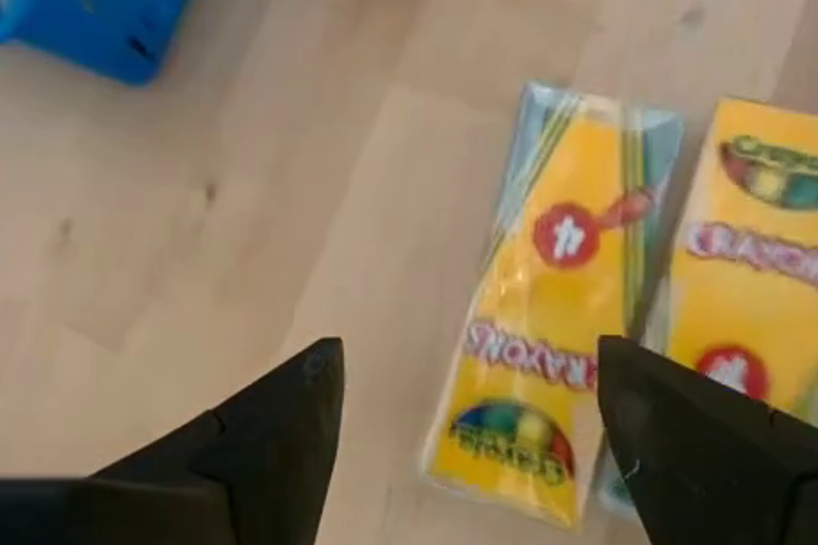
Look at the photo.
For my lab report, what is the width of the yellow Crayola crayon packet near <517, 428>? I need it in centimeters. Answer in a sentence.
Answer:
The estimated width of the yellow Crayola crayon packet near <517, 428> is 3.4 centimeters.
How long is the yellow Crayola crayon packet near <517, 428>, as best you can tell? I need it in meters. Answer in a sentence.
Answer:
The actual length of the yellow Crayola crayon packet near <517, 428> is close to 0.098 meters.
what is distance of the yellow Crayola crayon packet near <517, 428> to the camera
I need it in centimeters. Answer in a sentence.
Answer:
In this image, the depth of the yellow Crayola crayon packet near <517, 428> is roughly 13.2 centimeters.
